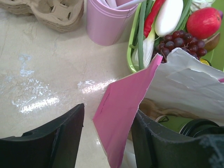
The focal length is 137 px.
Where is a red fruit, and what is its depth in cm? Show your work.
Location: (205, 22)
Endpoints: (198, 10), (209, 36)
Size in pixels = sqrt((209 - 198)^2 + (36 - 10)^2) = 28 px
Actual size: about 7.5 cm
Distance from the camera = focal length * actual size / size in pixels = 137 * 7.5 / 28 = 36.7 cm
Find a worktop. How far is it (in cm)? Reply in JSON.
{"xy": [45, 77], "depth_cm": 34.7}
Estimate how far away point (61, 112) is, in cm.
34.6
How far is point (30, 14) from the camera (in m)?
0.354
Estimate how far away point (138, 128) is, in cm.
10.0
